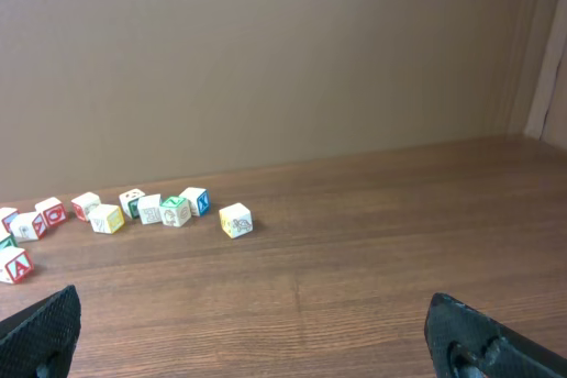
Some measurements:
breadth of the outline-printed cube near [175, 211] ... 3.9 centimetres
estimated width of the whitish wooden cube near [236, 218] ... 3.7 centimetres
